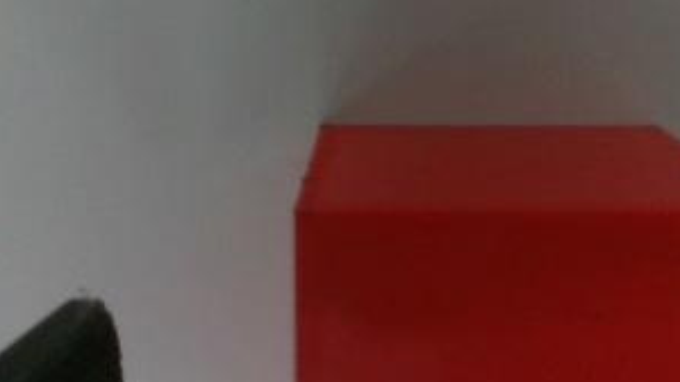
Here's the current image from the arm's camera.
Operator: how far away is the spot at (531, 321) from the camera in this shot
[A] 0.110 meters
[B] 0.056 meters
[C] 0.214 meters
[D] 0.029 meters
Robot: [A]
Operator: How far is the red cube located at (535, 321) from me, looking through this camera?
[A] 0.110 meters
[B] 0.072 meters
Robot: [A]
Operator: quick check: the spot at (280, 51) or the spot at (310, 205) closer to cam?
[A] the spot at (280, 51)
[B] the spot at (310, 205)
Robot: [B]
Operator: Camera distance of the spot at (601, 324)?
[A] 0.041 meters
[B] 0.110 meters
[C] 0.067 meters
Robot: [B]
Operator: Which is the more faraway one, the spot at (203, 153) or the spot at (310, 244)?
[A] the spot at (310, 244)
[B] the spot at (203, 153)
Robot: [B]
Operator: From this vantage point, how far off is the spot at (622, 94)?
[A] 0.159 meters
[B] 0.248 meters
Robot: [A]
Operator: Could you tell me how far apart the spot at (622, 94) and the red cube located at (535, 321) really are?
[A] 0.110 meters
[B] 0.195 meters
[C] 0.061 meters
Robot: [C]
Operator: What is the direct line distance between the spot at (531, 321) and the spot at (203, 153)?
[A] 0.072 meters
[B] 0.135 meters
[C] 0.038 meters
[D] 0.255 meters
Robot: [A]
